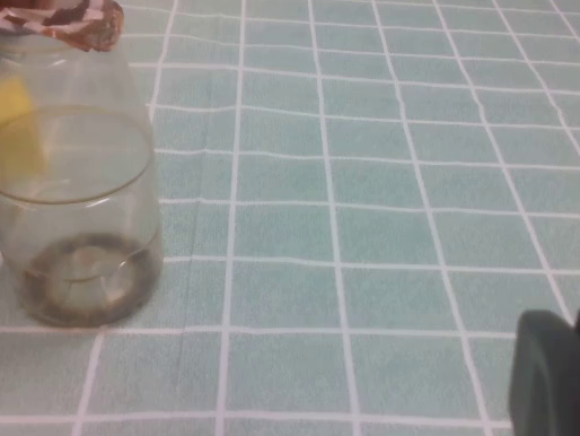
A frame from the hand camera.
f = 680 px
What's the camera's distance to the squat bottle @ <68, 177>?
A. 14.2 centimetres
B. 47.4 centimetres
C. 86.6 centimetres
D. 26.0 centimetres
Answer:
D
Tell me the distance between the camera and the spot at pixel <223, 362>.
A. 29.1 centimetres
B. 51.4 centimetres
Answer:
A
Give the depth of the spot at pixel <133, 221> relative to the camera.
A. 28.7 centimetres
B. 61.9 centimetres
Answer:
A
Are the camera and the spot at pixel <370, 408> less than 20 centimetres apart?
A. Yes
B. No
Answer:
B
